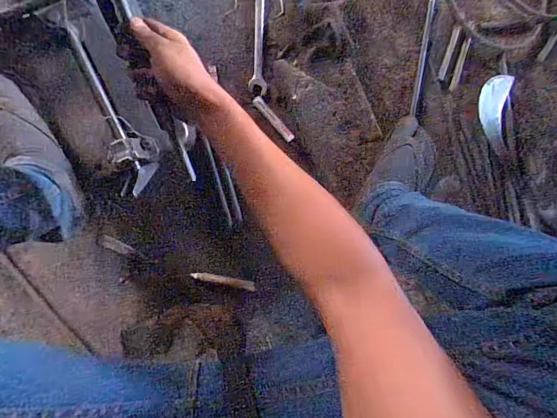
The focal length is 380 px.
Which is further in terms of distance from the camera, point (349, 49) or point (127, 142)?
point (349, 49)

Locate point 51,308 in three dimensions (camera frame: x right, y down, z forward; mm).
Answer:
(-398, 174, 692)

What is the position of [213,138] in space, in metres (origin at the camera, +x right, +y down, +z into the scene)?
(-0.070, -0.078, 0.416)

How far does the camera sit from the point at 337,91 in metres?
0.65

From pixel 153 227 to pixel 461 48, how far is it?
0.69m

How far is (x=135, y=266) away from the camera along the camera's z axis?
701 mm

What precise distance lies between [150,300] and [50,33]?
17.83 inches

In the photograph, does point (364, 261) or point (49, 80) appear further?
point (49, 80)

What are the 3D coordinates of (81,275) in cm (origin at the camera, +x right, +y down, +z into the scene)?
(-34.8, 11.7, 69.4)

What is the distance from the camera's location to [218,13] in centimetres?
67.7

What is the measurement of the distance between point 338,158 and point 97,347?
53.8 centimetres

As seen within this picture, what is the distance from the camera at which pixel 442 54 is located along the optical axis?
0.74 metres

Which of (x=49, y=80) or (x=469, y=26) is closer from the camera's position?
(x=49, y=80)

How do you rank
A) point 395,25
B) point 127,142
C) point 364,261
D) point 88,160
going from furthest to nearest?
point 395,25 → point 88,160 → point 127,142 → point 364,261

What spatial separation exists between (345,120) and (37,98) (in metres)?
0.49

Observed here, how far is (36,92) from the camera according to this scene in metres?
0.59

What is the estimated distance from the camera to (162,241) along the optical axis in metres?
0.70

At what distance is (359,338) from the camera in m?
0.31

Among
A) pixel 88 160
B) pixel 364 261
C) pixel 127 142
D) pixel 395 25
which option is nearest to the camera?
pixel 364 261

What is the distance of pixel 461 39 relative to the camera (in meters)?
0.73

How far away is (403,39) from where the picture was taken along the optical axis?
2.334ft

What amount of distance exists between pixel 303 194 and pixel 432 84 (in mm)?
531

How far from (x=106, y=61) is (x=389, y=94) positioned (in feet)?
1.62
